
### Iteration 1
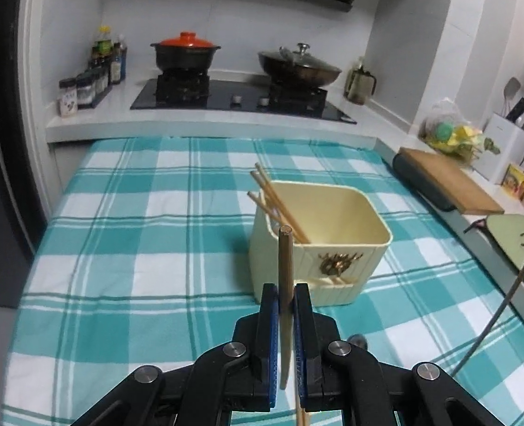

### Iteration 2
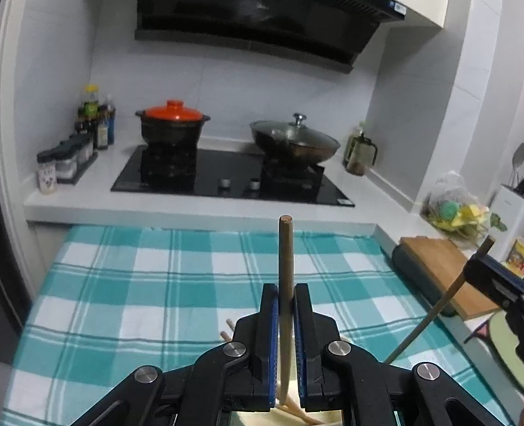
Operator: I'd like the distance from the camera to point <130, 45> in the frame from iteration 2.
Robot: I'd say 91 cm.

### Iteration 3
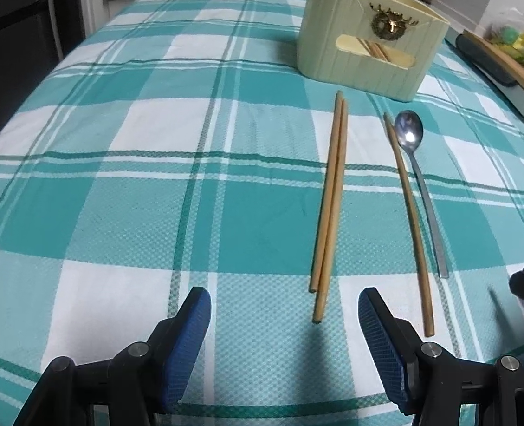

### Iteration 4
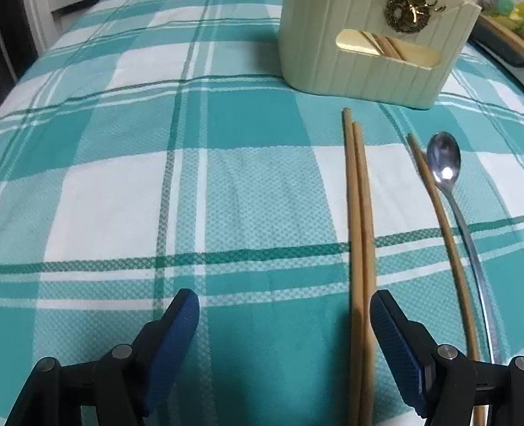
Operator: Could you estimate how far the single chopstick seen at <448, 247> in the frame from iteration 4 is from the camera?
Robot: About 15 cm.
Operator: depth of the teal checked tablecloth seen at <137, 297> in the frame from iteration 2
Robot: Its depth is about 49 cm.
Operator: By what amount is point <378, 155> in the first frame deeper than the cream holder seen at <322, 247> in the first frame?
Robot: About 57 cm further away.
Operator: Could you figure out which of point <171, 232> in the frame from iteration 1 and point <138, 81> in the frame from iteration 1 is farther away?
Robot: Farther: point <138, 81> in the frame from iteration 1
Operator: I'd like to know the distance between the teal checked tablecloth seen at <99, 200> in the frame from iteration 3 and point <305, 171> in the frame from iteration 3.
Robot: It comes to 16 cm.
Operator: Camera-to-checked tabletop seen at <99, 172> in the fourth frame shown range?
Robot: Close to 17 cm.
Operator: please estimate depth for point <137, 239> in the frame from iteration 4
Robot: That's 15 cm.
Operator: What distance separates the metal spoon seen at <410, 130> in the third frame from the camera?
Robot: Close to 25 cm.
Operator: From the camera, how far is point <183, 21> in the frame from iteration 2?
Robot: Roughly 84 cm from the viewpoint.
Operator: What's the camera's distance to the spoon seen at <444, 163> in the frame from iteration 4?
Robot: I'd say 18 cm.
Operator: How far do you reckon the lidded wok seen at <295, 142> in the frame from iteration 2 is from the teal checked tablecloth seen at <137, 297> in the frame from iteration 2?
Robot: I'd say 62 cm.
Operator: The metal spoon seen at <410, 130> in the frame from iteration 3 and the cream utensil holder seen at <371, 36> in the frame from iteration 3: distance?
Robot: That's roughly 11 cm.
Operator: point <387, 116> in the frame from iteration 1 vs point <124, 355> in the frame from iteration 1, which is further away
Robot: Looks like point <387, 116> in the frame from iteration 1.
